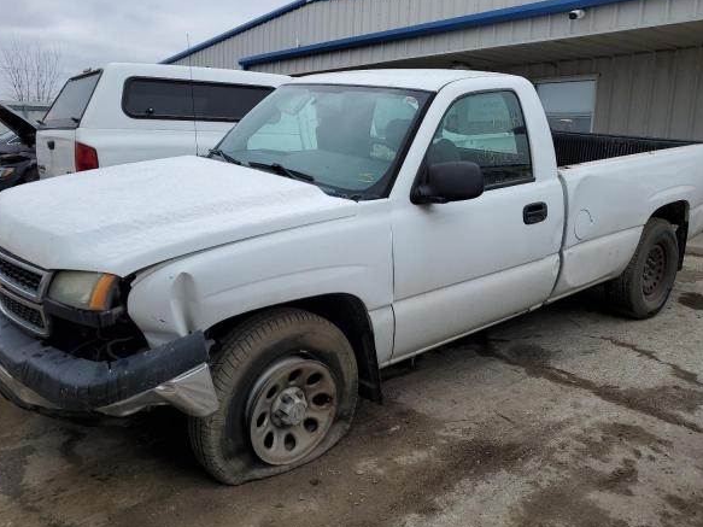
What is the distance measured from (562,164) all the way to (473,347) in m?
2.39

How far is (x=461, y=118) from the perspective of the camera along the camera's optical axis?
11.9 feet

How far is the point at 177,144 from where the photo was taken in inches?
257

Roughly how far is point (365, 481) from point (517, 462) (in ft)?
2.57

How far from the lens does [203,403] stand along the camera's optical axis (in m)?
2.51

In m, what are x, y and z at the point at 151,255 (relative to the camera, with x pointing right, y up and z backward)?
(-0.76, 0.03, -2.42)

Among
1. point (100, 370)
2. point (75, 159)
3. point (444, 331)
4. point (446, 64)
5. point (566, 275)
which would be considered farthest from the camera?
point (446, 64)

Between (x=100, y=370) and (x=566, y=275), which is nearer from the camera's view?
(x=100, y=370)

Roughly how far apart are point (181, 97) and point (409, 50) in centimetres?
490

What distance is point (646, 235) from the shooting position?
16.7 feet

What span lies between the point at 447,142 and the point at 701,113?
23.5 ft

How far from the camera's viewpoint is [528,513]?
2786 mm

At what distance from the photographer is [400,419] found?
3.63 meters

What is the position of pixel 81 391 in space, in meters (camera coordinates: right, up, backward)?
(-1.00, -0.47, -2.35)

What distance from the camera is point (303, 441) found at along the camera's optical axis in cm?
307

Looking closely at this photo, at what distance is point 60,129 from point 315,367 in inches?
184

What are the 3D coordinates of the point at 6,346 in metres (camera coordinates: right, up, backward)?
(-1.46, -0.35, -2.70)

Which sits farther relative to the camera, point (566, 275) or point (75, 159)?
point (75, 159)

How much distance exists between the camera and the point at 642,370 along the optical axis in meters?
4.37

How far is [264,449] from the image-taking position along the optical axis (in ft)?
9.53

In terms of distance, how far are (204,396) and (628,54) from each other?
932 cm

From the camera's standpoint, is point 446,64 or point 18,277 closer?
point 18,277

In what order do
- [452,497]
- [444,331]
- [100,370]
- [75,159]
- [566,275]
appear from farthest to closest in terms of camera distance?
[75,159], [566,275], [444,331], [452,497], [100,370]
